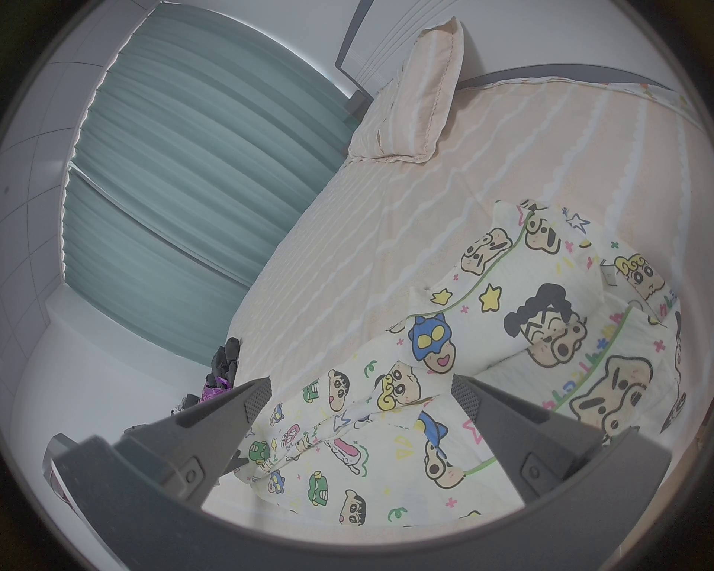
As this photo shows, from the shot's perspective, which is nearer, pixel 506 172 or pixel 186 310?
pixel 506 172

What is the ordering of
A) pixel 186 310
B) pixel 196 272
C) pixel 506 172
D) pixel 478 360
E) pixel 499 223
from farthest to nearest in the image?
pixel 186 310 > pixel 196 272 > pixel 506 172 > pixel 499 223 > pixel 478 360

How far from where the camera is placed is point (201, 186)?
1104mm

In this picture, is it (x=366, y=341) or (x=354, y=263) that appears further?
(x=354, y=263)

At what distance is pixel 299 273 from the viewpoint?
591 millimetres

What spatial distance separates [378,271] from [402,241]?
0.057 metres

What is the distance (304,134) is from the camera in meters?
1.153

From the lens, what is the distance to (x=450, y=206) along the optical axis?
0.777 ft

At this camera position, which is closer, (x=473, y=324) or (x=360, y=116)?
(x=473, y=324)

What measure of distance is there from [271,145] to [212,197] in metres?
0.594

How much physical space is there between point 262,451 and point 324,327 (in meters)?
0.270

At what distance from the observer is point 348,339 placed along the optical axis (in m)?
0.268

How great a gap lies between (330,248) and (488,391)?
1.501 feet

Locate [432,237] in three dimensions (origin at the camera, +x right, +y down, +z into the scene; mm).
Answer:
(99, -63, 238)

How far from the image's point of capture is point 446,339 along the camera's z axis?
14.0 cm

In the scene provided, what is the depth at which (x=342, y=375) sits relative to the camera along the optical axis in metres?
0.225

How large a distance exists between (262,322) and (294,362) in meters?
0.389

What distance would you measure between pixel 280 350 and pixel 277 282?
0.412 meters

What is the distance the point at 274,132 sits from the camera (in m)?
1.078

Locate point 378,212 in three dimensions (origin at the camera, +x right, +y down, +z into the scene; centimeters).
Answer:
(4.5, -15.2, 38.4)

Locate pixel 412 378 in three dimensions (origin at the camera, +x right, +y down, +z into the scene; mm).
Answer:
(45, 74, 143)

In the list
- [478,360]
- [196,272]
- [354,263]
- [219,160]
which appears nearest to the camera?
[478,360]

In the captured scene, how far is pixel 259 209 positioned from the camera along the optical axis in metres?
1.346
